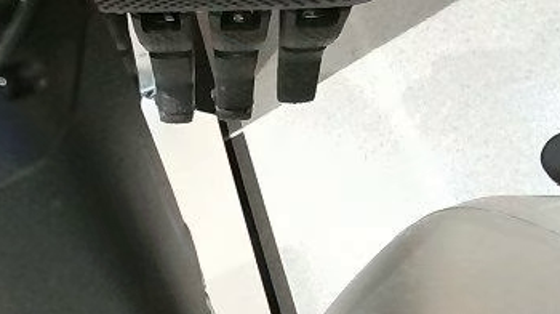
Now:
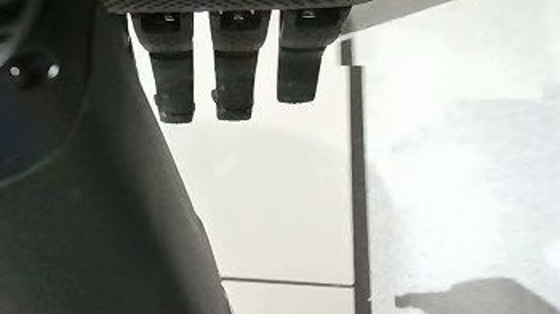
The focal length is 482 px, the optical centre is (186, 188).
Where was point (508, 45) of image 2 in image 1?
[358, 118]
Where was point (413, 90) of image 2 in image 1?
[298, 168]
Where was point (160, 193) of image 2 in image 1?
on the gripper
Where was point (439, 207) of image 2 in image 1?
[344, 268]
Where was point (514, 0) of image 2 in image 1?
[352, 80]
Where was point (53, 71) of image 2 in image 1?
on the gripper
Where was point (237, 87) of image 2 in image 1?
on the gripper
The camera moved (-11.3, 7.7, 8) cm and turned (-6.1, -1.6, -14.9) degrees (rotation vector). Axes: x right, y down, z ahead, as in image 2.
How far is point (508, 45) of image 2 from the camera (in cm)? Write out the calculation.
Same point in image 1: (358, 118)
Lens distortion: small
Corrected for the turn = (358, 118) rotated by (6.1, 1.6, 14.9) degrees = (396, 114)
Disparity in x = 396 - 508 = -112 px
Pixels from centre = 396 - 186 = 210 px
Depth = (focal length · move right - pixels from centre · move ahead) / disparity = (482 · (-11.3) - 210 · 8) / (-112) = (-5446.6 - 1680) / (-112) = -7126.6 / (-112) = 63.6 cm
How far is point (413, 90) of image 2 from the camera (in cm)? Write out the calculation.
Same point in image 1: (298, 168)
Lens distortion: small
Corrected for the turn = (298, 168) rotated by (6.1, 1.6, 14.9) degrees = (321, 148)
Disparity in x = 321 - 413 = -92 px
Pixels from centre = 321 - 186 = 135 px
Depth = (focal length · move right - pixels from centre · move ahead) / disparity = (482 · (-11.3) - 135 · 8) / (-92) = (-5446.6 - 1080) / (-92) = -6526.6 / (-92) = 70.9 cm
